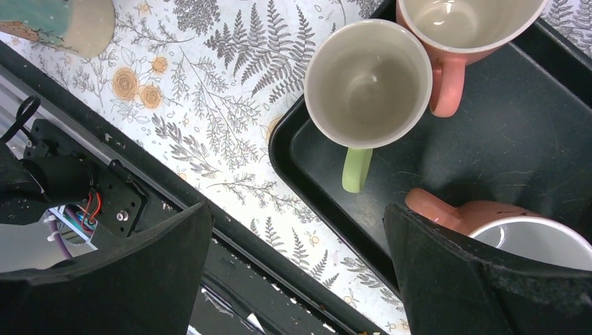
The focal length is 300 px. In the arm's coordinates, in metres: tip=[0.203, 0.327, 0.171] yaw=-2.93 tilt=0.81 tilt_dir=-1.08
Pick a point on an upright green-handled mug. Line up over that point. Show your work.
Upright green-handled mug: pixel (368, 83)
Spot straight below the gripper: (345, 172)
Offset right in the picture ~ 0.022 m
Offset up in the picture ~ 0.086 m
Picture right, in the arm's axes = (cos(yaw), sin(yaw)) = (cos(-2.93), sin(-2.93)) = (-0.978, -0.210)
Picture up, in the arm's axes = (-sin(yaw), cos(yaw)) = (0.210, -0.978)
Move = offset right * picture right + offset up * picture up = 0.022 * (-0.978, -0.210) + 0.086 * (0.210, -0.978) = (-0.003, -0.089) m
Target = tip + move = (0.203, 0.327) + (-0.003, -0.089) = (0.200, 0.238) m
Distance to move = sqrt((-0.003)**2 + (-0.089)**2) = 0.089 m
Lined up to begin with (within 0.02 m)? 0.089 >= 0.02, so no
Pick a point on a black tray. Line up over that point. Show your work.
Black tray: pixel (502, 154)
Spot straight below the gripper: (345, 172)
Offset right in the picture ~ 0.139 m
Offset up in the picture ~ 0.020 m
Picture right, in the arm's axes = (cos(yaw), sin(yaw)) = (cos(-2.93), sin(-2.93)) = (-0.978, -0.210)
Picture up, in the arm's axes = (-sin(yaw), cos(yaw)) = (0.210, -0.978)
Move = offset right * picture right + offset up * picture up = 0.139 * (-0.978, -0.210) + 0.020 * (0.210, -0.978) = (-0.132, -0.049) m
Target = tip + move = (0.203, 0.327) + (-0.132, -0.049) = (0.071, 0.278) m
Distance to move = sqrt((-0.132)**2 + (-0.049)**2) = 0.141 m
Lined up to begin with (within 0.02 m)? 0.141 >= 0.02, so no
